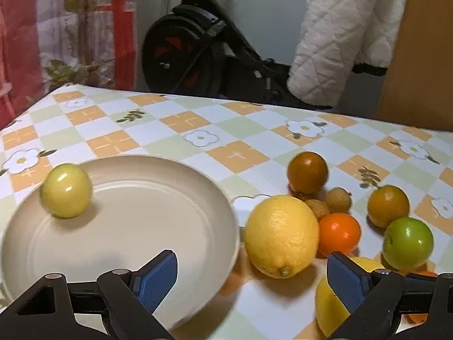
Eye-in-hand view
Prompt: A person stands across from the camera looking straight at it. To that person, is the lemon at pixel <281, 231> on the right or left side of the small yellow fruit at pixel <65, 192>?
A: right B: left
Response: B

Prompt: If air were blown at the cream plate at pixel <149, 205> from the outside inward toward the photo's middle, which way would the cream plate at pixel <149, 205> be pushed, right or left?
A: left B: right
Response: B

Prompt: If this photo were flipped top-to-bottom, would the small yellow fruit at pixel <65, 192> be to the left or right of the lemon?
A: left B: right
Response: A

